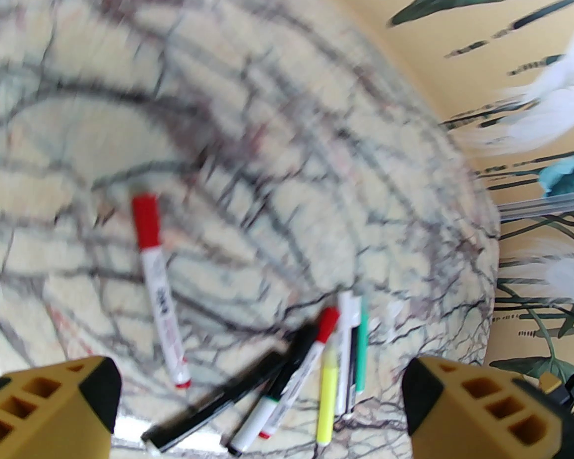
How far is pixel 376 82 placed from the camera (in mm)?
427

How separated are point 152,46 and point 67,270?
191mm

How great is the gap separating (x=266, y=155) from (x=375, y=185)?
6.35 inches

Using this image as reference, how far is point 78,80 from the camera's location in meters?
0.189

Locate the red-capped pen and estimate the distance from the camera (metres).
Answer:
[156,285], 0.213 metres

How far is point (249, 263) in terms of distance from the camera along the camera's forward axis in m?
0.273

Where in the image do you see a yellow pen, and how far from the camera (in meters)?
(326, 402), 0.303 meters

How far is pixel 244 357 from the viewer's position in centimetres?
26.2

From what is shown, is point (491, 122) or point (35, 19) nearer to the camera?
point (35, 19)

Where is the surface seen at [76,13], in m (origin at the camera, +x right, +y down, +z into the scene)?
(-0.171, -0.178, 0.182)

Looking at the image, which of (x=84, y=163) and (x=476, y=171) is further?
(x=476, y=171)

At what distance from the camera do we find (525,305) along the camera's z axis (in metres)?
0.683

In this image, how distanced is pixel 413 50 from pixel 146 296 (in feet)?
1.731

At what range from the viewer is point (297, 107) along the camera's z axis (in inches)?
12.75

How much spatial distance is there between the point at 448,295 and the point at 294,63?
1.437ft

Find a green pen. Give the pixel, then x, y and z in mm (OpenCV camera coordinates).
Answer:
(362,344), at (83, 125, 338)

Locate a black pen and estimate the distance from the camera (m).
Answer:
(214,404), 0.229 m

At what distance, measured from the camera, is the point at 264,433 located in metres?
0.251

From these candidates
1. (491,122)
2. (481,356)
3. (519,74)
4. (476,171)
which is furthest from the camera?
(476,171)

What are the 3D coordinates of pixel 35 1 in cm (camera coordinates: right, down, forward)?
(-20.6, -19.0, 15.5)

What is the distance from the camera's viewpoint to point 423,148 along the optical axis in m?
0.492
